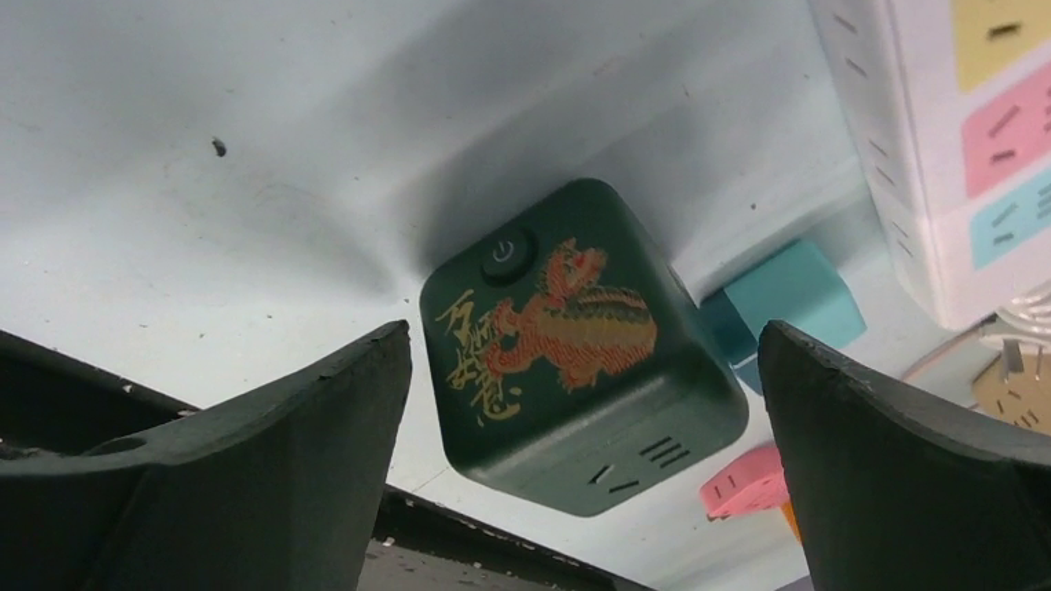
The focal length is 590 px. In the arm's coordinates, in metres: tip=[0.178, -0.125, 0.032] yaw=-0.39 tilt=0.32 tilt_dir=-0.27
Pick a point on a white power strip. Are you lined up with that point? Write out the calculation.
White power strip: pixel (995, 29)
Spot straight below the gripper: (582, 336)
Error right in the picture ≈ 0.081 m
Error up in the picture ≈ 0.070 m
Picture right, in the arm's axes = (cos(yaw), sin(yaw)) = (cos(-0.39), sin(-0.39)) = (0.925, -0.380)
Picture up, in the arm's axes = (-sin(yaw), cos(yaw)) = (0.380, 0.925)
Move = error right · picture right + error up · picture up = 0.081 · (0.925, -0.380) + 0.070 · (0.380, 0.925) = (0.102, 0.034) m
New position = tip + move = (0.178, -0.125) + (0.102, 0.034) = (0.280, -0.091) m
Distance to move = √(0.102² + 0.034²) = 0.108 m
Lined up (within 0.02 m)? 0.108 ≥ 0.02, so no
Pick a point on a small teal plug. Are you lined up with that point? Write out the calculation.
Small teal plug: pixel (792, 288)
Spot straight below the gripper: (582, 336)
Error right in the picture ≈ 0.072 m
Error up in the picture ≈ -0.019 m (measured parallel to the ground, though from here the point appears above the landing spot)
Picture right, in the arm's axes = (cos(yaw), sin(yaw)) = (cos(-0.39), sin(-0.39)) = (0.925, -0.380)
Picture up, in the arm's axes = (-sin(yaw), cos(yaw)) = (0.380, 0.925)
Move = error right · picture right + error up · picture up = 0.072 · (0.925, -0.380) + (-0.019) · (0.380, 0.925) = (0.059, -0.045) m
New position = tip + move = (0.178, -0.125) + (0.059, -0.045) = (0.237, -0.170) m
Distance to move = √(0.059² + (-0.045)²) = 0.074 m
Lined up (within 0.02 m)? 0.074 ≥ 0.02, so no
